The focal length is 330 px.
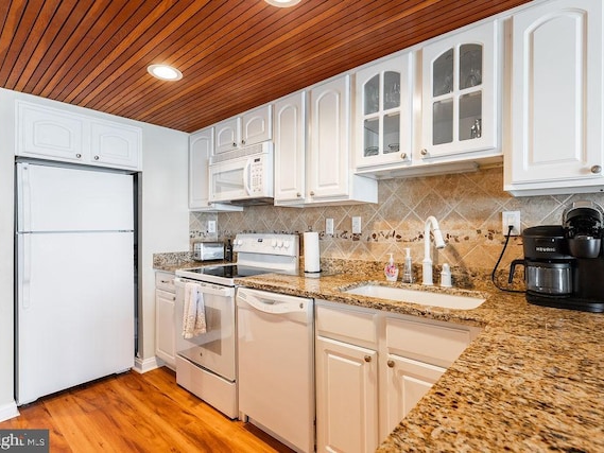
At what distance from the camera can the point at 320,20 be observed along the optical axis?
147 centimetres

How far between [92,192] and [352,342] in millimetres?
2315

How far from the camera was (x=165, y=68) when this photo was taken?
192 cm

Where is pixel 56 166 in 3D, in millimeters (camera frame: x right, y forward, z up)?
(-1811, 2491, 448)

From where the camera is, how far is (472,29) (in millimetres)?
1451

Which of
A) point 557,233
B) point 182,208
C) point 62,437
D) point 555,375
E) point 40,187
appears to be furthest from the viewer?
point 182,208

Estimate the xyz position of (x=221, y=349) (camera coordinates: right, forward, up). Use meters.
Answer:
(-0.53, 2.17, -0.81)

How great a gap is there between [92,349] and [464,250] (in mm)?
2791

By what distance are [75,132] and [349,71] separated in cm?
210

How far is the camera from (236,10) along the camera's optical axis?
4.65 ft

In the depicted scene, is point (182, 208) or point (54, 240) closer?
point (54, 240)

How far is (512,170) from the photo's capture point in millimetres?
1340

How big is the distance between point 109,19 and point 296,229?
1.70 metres

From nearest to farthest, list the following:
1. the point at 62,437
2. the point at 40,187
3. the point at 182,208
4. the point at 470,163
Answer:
the point at 470,163 < the point at 62,437 < the point at 40,187 < the point at 182,208

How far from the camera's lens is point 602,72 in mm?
1150

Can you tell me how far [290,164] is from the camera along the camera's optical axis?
225cm

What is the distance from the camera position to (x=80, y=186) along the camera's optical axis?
2556 mm

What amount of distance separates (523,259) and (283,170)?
1520mm

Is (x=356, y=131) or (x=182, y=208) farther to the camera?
(x=182, y=208)

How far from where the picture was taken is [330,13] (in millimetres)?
1420

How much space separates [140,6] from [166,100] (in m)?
1.03

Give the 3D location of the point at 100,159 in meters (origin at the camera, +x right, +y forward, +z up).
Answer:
(-1.60, 2.66, 0.53)

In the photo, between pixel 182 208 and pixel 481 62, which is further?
pixel 182 208
